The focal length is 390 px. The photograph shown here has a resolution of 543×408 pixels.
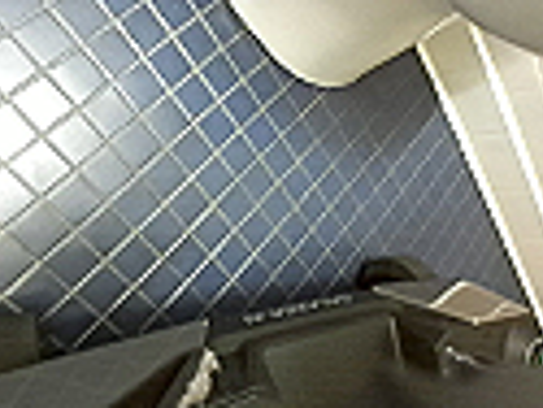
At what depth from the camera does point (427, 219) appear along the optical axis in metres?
0.84

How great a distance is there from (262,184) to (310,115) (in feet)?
0.48

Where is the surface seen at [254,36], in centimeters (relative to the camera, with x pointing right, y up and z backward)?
(-2.6, 24.9, -58.4)

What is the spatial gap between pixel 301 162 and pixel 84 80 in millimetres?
340

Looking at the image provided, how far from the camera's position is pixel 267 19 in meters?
0.56

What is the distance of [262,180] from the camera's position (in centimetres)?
60.6

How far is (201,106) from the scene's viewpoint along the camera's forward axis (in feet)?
1.79

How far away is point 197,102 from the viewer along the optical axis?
0.54m

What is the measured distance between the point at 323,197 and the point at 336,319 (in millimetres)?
292

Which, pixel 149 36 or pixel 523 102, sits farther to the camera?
pixel 523 102

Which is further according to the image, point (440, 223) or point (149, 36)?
point (440, 223)

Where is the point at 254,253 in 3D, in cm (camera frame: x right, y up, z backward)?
(-2.8, -7.8, -60.4)

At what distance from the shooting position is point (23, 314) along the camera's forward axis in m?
0.41

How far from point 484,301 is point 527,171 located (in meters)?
0.49

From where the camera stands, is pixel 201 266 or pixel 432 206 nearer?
pixel 201 266

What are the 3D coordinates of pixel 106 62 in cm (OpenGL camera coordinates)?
(-20.3, 17.4, -47.4)

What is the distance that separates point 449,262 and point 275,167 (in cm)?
51.5

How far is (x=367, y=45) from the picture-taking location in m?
0.54

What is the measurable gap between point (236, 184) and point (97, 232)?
20.6 cm

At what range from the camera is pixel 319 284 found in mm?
681

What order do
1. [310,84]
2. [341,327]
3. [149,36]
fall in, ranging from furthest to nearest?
[310,84]
[149,36]
[341,327]

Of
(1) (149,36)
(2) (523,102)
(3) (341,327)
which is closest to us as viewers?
(3) (341,327)

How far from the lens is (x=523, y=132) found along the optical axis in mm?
800
